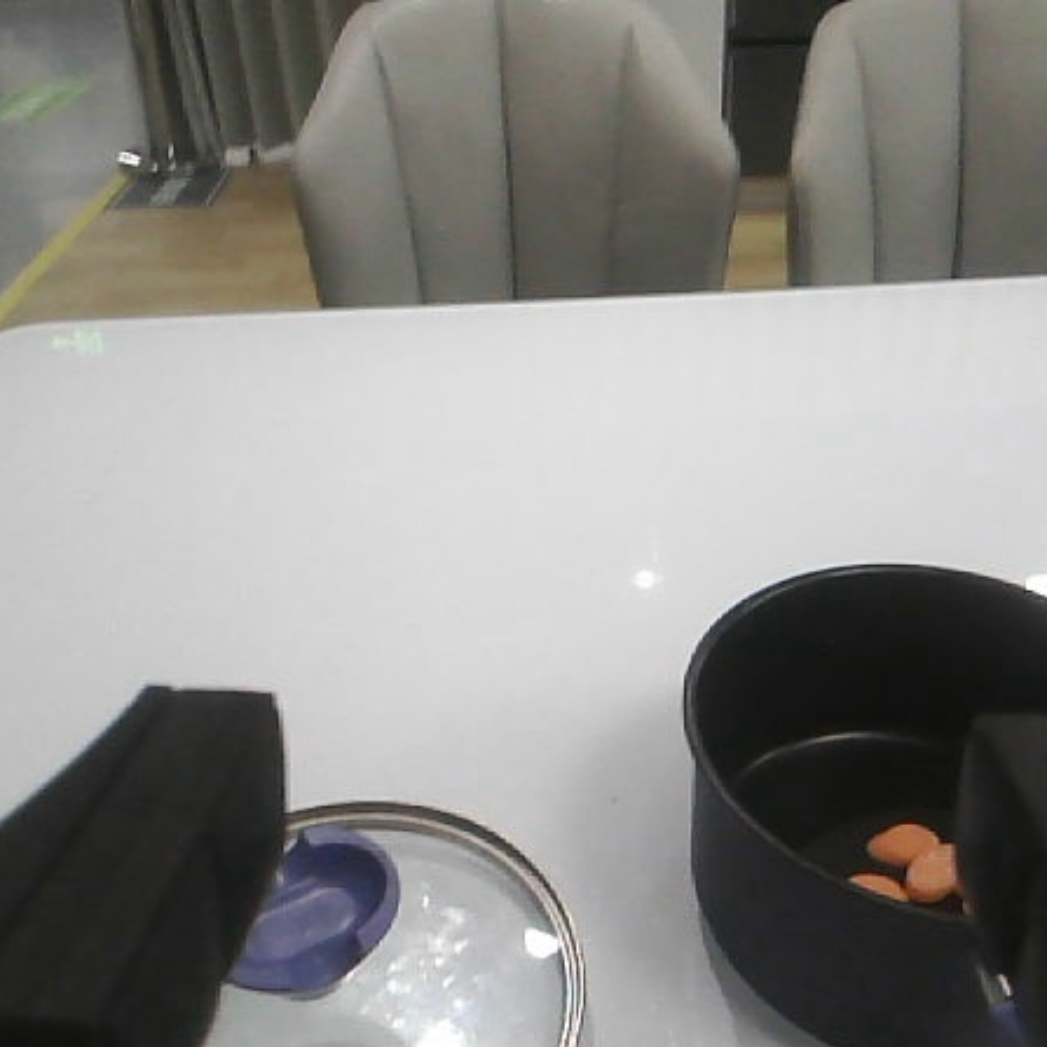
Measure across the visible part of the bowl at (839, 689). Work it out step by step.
Physical size ≈ 17.2 cm
Edges: (756, 992), (1045, 600)
Size in the image = √((1045 − 756)² + (992 − 600)²) = 487 px
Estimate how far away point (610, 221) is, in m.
1.325
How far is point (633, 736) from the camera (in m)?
0.485
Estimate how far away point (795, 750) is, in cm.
47.2
